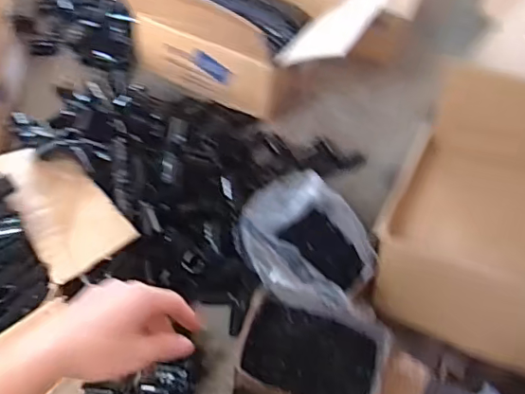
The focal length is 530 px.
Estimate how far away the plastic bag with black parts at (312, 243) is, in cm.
88.1
